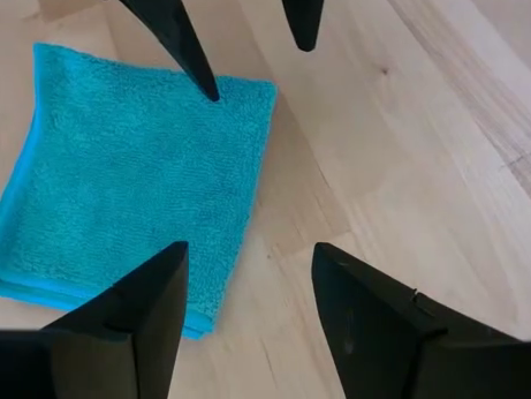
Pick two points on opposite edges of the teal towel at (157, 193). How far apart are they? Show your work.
Actual size: about 14.5 cm
Endpoints: (16, 163), (249, 214)
Size in the image = sqrt((249 - 16)^2 + (214 - 163)^2) = 239 px
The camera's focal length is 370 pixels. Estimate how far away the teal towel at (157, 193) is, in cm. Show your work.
Distance from the camera = focal length * actual size / size in the image = 370 * 14.5 / 239 = 22.4 cm
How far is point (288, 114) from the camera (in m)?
0.23
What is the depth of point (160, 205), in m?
0.21
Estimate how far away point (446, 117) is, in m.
0.22
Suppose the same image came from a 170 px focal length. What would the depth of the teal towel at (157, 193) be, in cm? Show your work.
Distance from the camera = focal length * actual size / size in the image = 170 * 14.5 / 239 = 10.3 cm
